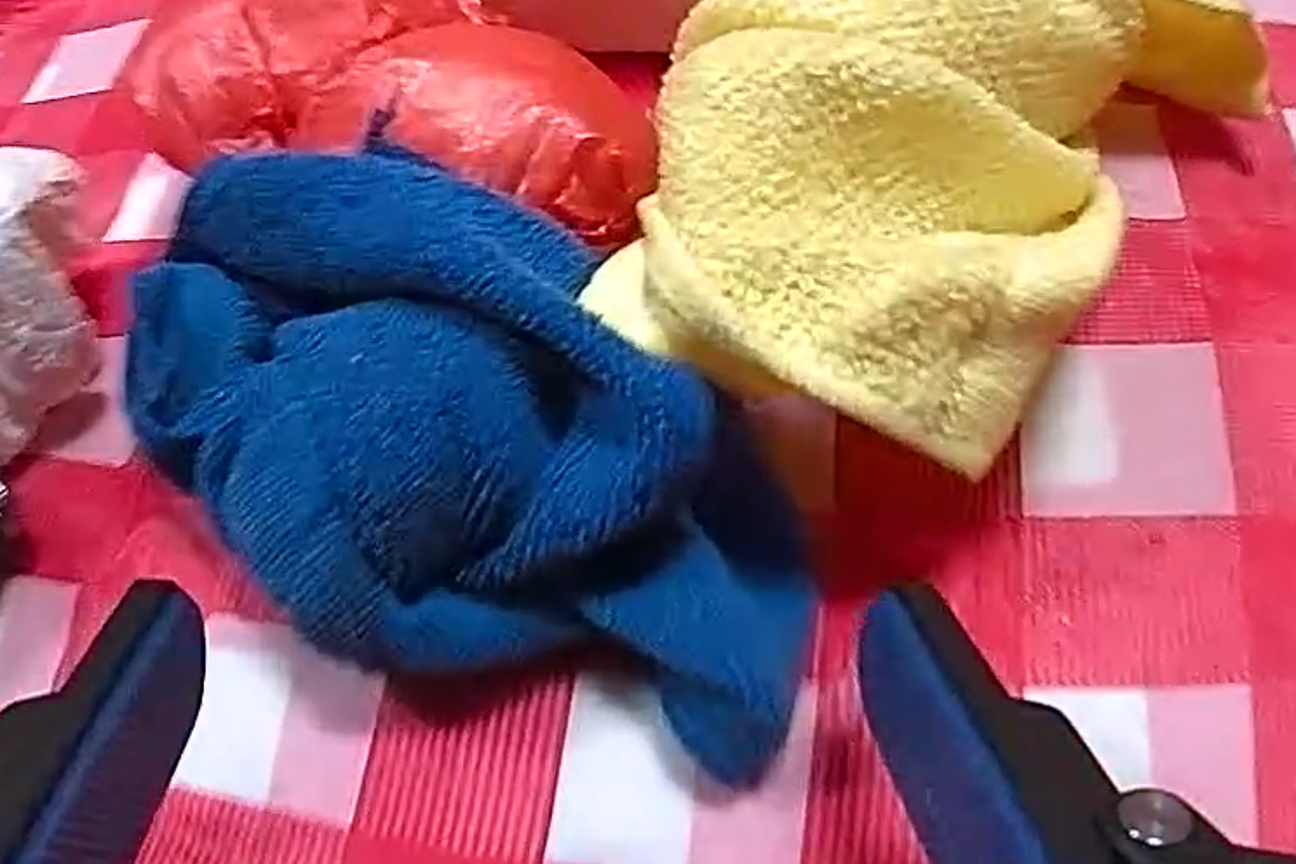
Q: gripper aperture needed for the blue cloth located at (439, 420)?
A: 6.3 cm.
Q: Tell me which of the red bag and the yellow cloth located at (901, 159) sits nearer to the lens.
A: The yellow cloth.
